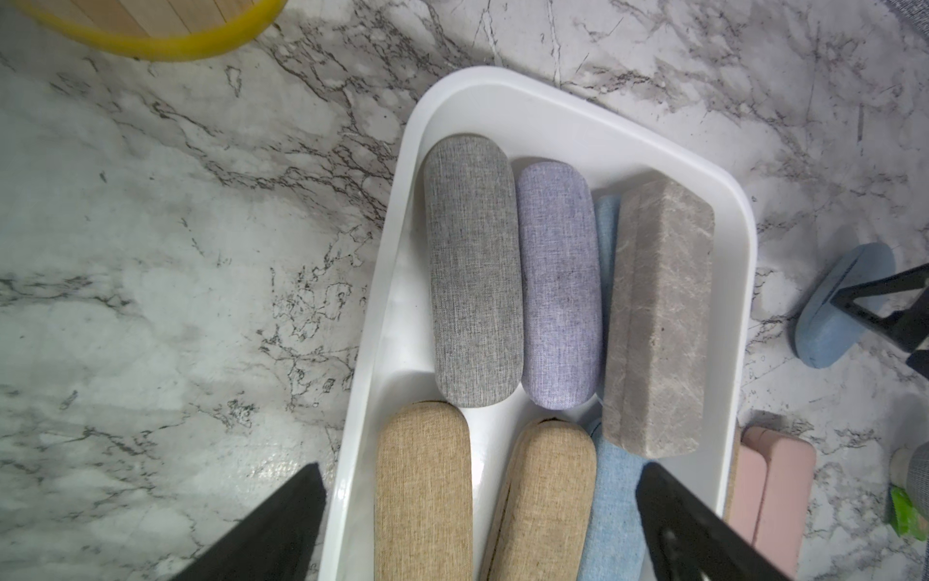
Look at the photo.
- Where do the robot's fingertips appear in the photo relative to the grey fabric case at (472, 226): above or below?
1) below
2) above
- 1
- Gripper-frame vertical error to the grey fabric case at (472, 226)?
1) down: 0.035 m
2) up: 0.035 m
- 2
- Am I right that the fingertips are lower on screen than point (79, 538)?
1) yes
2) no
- 2
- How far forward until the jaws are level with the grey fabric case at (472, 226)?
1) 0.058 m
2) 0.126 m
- 2
